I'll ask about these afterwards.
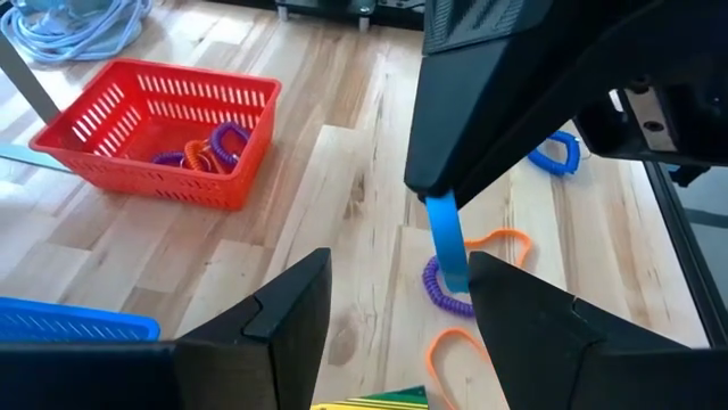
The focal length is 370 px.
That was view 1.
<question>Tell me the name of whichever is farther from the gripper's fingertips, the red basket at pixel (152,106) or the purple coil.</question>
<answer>The red basket.</answer>
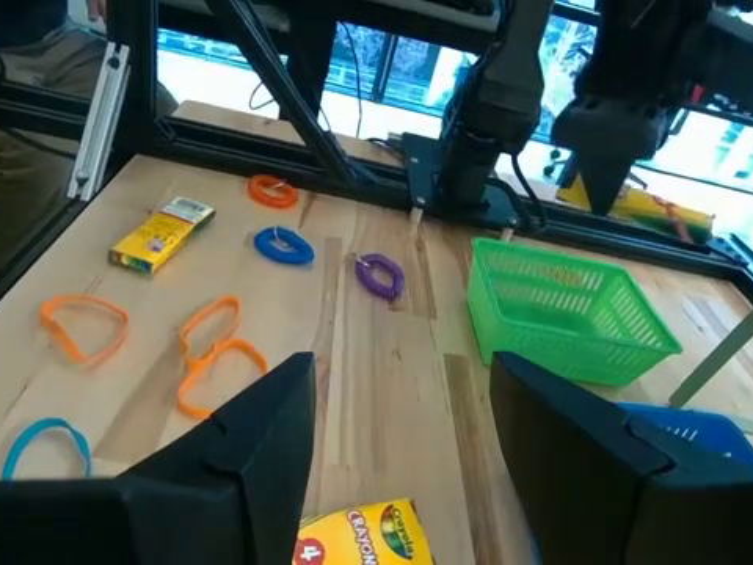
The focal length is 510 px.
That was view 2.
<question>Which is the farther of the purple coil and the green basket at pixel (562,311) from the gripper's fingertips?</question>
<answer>The green basket.</answer>
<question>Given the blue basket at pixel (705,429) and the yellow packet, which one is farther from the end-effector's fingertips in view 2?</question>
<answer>The blue basket.</answer>
